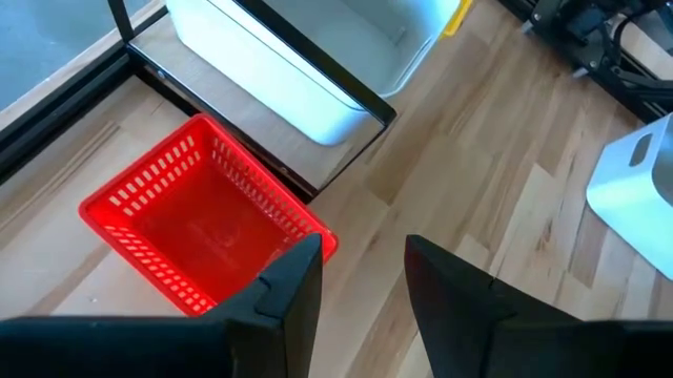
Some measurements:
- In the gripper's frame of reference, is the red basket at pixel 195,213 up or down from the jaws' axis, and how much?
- 2.5 in down
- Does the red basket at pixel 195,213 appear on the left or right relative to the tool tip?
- left
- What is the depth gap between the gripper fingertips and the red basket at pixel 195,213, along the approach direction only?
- 6.9 in
